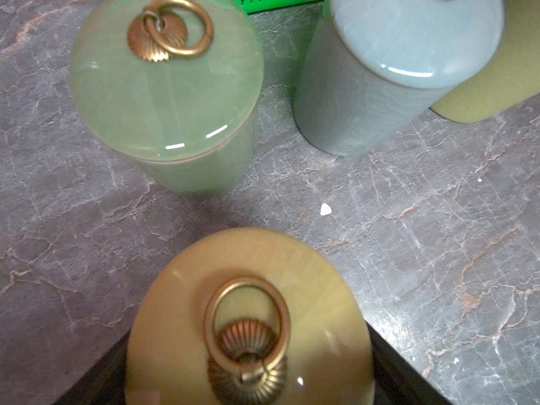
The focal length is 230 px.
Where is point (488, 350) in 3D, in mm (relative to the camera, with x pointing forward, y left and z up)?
(173, -150, -96)

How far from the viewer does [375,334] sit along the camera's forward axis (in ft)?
0.282

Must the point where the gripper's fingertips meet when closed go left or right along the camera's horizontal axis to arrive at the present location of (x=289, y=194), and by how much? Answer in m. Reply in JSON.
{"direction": "right", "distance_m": 0.022}

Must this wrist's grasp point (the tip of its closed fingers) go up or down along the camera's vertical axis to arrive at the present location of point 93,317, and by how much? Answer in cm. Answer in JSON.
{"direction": "down", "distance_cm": 2.3}

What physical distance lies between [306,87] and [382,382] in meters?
0.144

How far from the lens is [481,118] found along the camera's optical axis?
7.70 inches

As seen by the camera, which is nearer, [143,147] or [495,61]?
[143,147]

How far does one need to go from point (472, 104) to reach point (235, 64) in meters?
0.187

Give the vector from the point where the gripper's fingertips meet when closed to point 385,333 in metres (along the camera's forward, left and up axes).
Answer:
(0.071, -0.088, -0.035)

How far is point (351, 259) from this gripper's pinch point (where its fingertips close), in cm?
10.2

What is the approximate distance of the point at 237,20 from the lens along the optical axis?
9.2 cm

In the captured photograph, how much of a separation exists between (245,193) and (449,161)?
16.4 centimetres

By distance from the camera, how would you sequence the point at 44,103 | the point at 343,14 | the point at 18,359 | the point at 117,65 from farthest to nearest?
the point at 44,103, the point at 18,359, the point at 343,14, the point at 117,65

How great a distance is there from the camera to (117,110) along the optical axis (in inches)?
3.05

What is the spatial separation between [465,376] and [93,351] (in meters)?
0.249

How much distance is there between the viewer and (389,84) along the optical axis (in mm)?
105

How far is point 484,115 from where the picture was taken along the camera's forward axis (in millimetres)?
190

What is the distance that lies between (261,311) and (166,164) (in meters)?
0.061

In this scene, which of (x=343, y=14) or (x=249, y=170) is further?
(x=249, y=170)

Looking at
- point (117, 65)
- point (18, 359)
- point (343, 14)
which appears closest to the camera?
point (117, 65)

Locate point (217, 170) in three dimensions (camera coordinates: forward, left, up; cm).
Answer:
(11.3, 2.7, 1.5)

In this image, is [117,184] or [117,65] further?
[117,184]

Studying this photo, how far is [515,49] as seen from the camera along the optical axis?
0.143m

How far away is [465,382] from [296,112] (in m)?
0.211

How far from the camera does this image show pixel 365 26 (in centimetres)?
9.9

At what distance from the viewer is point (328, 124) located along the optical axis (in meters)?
0.151

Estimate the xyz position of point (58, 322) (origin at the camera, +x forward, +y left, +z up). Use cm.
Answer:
(13.9, 14.2, -7.5)
